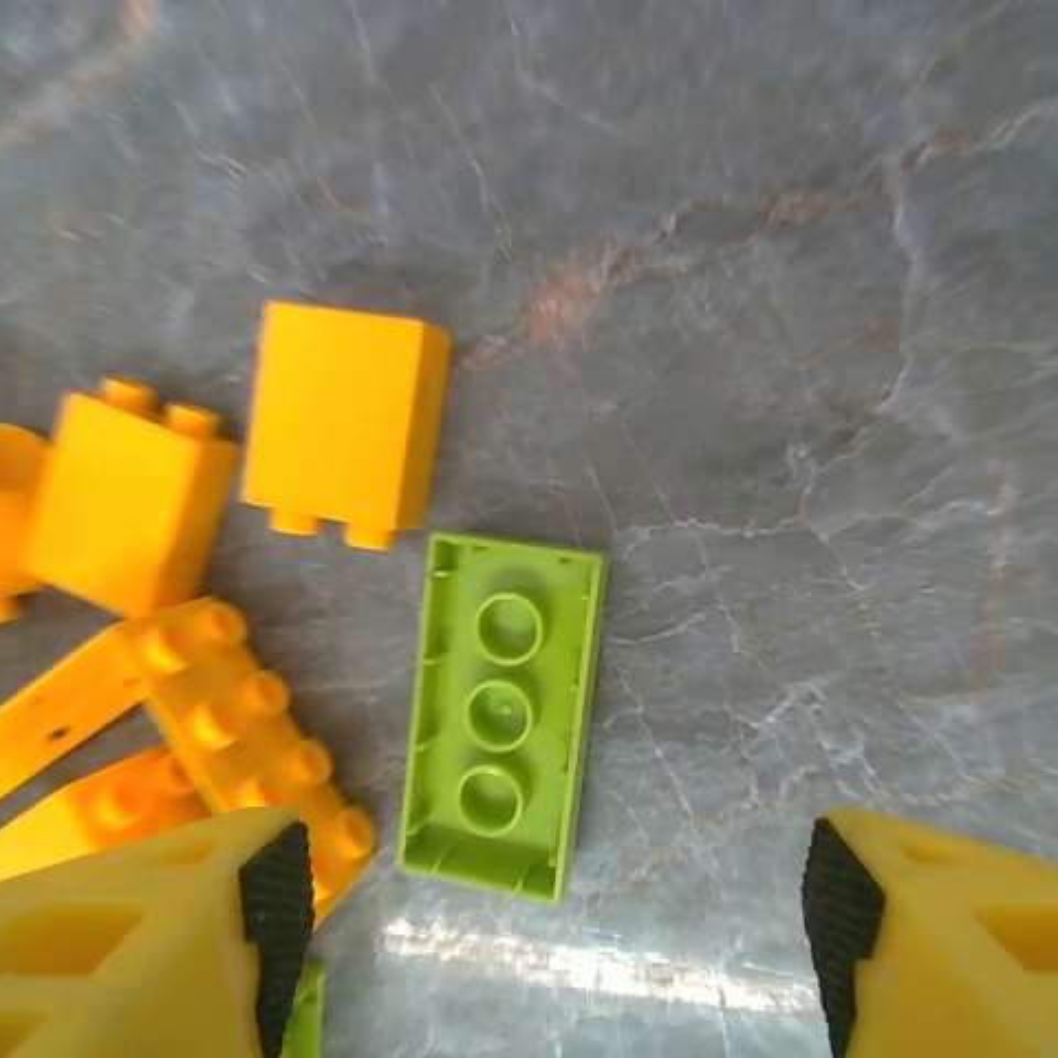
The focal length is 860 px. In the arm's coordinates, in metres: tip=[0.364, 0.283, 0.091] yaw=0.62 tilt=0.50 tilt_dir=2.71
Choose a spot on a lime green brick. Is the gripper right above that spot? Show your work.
Lime green brick: pixel (501, 715)
Where the gripper would land: (657, 699)
Gap right in the picture: about -0.028 m
Gap up in the picture: about -0.002 m
Picture right, in the arm's axes = (cos(yaw), sin(yaw)) = (cos(0.62), sin(0.62)) = (0.814, 0.581)
Picture up, in the arm's axes = (-sin(yaw), cos(yaw)) = (-0.581, 0.814)
Move = gap right * picture right + gap up * picture up = -0.028 * (0.814, 0.581) + (-0.002) * (-0.581, 0.814) = (-0.022, -0.018) m
Goal = tip + move = (0.364, 0.283) + (-0.022, -0.018) = (0.342, 0.265) m
Length of the move = sqrt((-0.022)^2 + (-0.018)^2) = 0.028 m
Lined up (within 0.02 m)? 0.028 >= 0.02, so no
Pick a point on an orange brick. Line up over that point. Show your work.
Orange brick: pixel (347, 419)
Where the gripper would land: (657, 699)
Gap right in the picture: about -0.053 m
Gap up in the picture: about 0.053 m
Picture right, in the arm's axes = (cos(yaw), sin(yaw)) = (cos(0.62), sin(0.62)) = (0.814, 0.581)
Picture up, in the arm's axes = (-sin(yaw), cos(yaw)) = (-0.581, 0.814)
Move = gap right * picture right + gap up * picture up = -0.053 * (0.814, 0.581) + 0.053 * (-0.581, 0.814) = (-0.074, 0.012) m
Goal = tip + move = (0.364, 0.283) + (-0.074, 0.012) = (0.290, 0.295) m
Length of the move = sqrt((-0.074)^2 + 0.012^2) = 0.075 m
Lined up before the move (within 0.02 m)? 0.075 >= 0.02, so no
